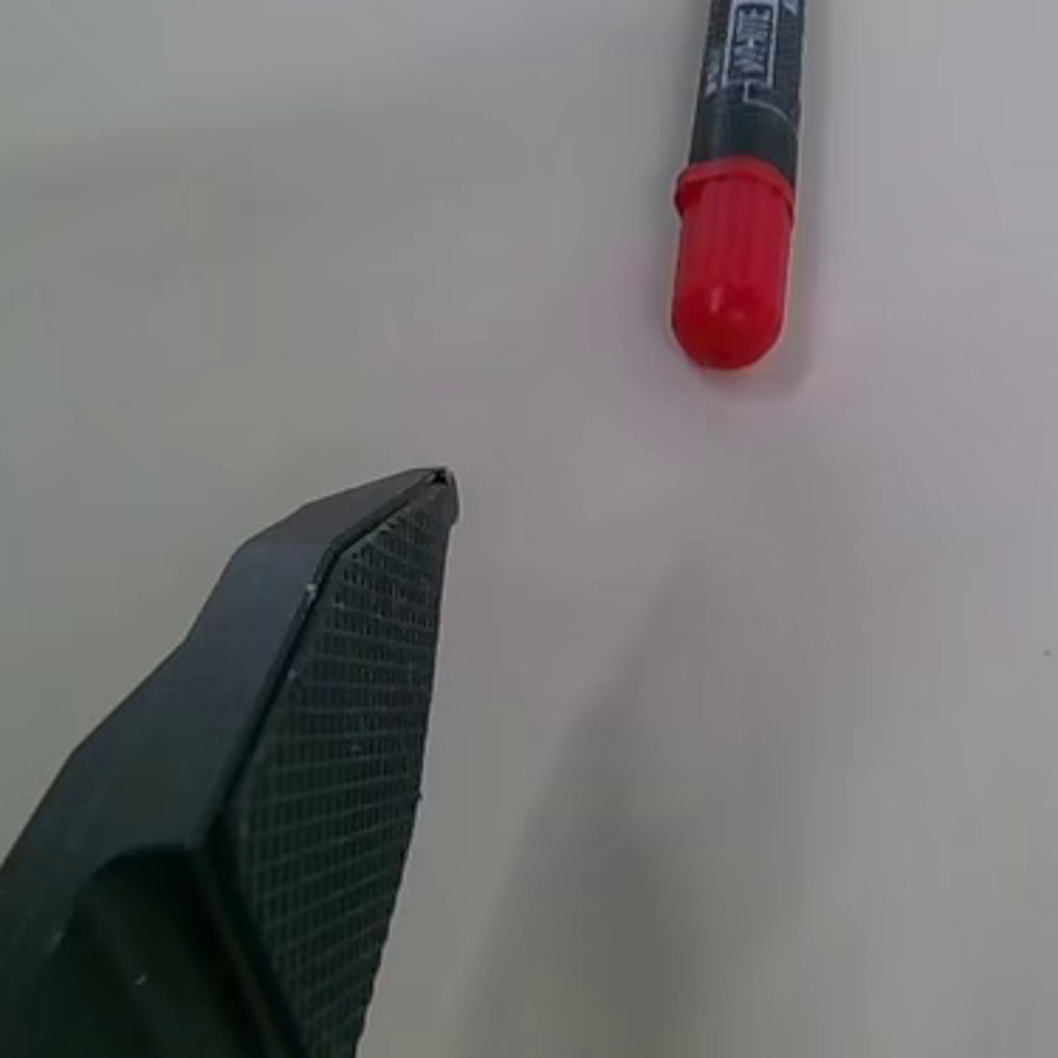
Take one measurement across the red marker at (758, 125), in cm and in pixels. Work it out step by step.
True size ≈ 1.7 cm
Opposite edges: (696, 122), (797, 128)
Size in the image = √((797 - 696)² + (128 - 122)²) = 101 px
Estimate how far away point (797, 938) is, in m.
0.117
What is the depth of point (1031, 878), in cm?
12.4
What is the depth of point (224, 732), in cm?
6.2
